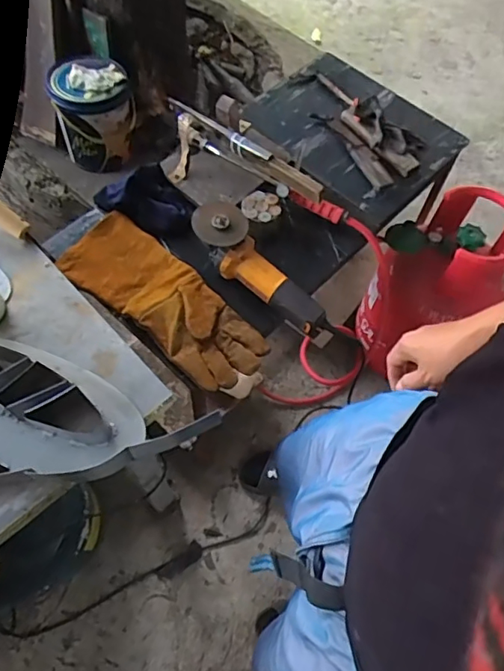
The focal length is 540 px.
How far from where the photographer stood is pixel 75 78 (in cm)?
147.3

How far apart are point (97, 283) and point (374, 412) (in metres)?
0.585

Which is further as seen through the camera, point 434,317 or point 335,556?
point 434,317

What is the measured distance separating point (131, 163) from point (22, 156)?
0.343 meters

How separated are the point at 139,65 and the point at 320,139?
0.808 m

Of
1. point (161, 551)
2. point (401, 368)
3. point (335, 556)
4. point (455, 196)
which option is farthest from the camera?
point (161, 551)

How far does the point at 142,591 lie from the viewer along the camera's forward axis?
1280 mm

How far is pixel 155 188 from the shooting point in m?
1.025

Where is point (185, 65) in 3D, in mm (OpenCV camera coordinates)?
(-221, -902, 1801)

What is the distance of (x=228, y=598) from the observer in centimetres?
126.7

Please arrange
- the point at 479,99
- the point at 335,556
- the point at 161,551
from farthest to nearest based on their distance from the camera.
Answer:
the point at 479,99
the point at 161,551
the point at 335,556

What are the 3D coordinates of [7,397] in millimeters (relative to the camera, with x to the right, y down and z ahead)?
(-292, 75, 646)

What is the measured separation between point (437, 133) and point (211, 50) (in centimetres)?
116.2

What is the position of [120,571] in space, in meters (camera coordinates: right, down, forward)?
(-0.316, 0.566, 1.292)

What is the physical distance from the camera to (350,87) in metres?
1.207

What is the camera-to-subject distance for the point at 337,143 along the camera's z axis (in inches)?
45.10

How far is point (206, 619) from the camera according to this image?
125.6cm

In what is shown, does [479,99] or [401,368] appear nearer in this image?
[401,368]

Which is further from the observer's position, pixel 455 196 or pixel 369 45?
pixel 369 45

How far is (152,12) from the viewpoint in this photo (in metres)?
1.561

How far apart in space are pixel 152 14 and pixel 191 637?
166.3 cm

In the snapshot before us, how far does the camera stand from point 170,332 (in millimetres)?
901

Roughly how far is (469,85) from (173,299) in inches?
87.14
